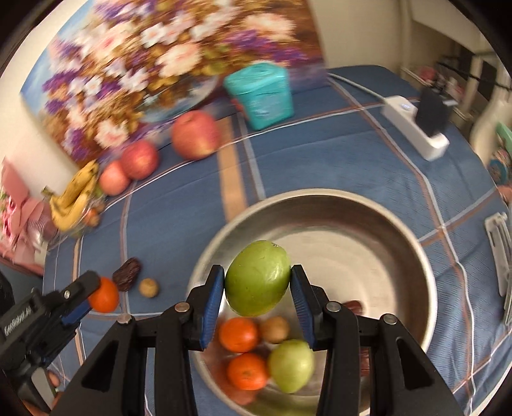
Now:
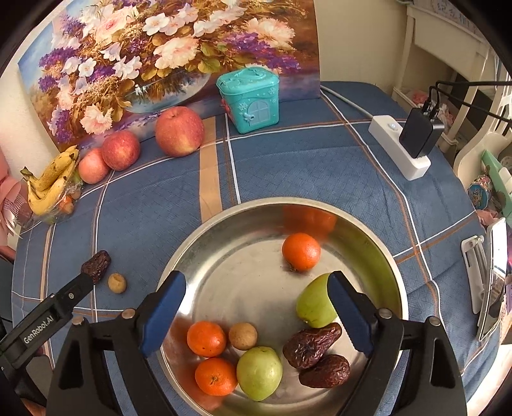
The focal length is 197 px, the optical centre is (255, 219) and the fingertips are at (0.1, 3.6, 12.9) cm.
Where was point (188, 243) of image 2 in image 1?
[216, 243]
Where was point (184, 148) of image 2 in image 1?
[202, 151]
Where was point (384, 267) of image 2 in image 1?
[410, 252]
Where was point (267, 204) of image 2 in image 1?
[289, 198]
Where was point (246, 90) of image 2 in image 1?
[256, 87]
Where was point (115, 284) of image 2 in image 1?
[147, 289]
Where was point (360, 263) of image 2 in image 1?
[386, 249]
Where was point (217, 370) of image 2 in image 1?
[249, 365]
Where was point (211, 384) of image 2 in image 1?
[243, 379]
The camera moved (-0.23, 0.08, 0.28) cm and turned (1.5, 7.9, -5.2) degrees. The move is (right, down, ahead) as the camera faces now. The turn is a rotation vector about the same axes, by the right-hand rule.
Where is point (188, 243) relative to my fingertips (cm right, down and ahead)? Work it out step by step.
Match in image 1: (216, 243)
Lens distortion: small
Corrected for the turn = (216, 243) rotated by (-1.5, -7.9, 5.2) degrees = (184, 244)
Disparity in x = 184 - 188 = -4 px, too small to triangulate
Estimated depth: about 18.0 cm
Right of the camera: about -6.4 cm
Down from the camera: about 2.3 cm
From the fingertips = (right, down, depth) - fingertips = (-6.4, 2.3, 18.0) - (0.1, 3.6, 12.9) = (-6.5, -1.3, 5.1) cm
Would closing now pinch that exact spot? no
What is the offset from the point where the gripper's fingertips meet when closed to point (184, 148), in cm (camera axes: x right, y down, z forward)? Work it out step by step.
Match in image 1: (202, 151)
Lens distortion: small
Corrected for the turn = (202, 151) rotated by (-1.5, -7.9, 5.2) degrees = (179, 148)
Disparity in x = 179 - 184 = -5 px, too small to triangulate
Estimated depth: about 25.9 cm
Right of the camera: about -10.3 cm
Down from the camera: about -10.3 cm
From the fingertips = (right, down, depth) - fingertips = (-10.3, -10.3, 25.9) - (0.1, 3.6, 12.9) = (-10.4, -13.9, 13.0) cm
Would closing now pinch that exact spot? no
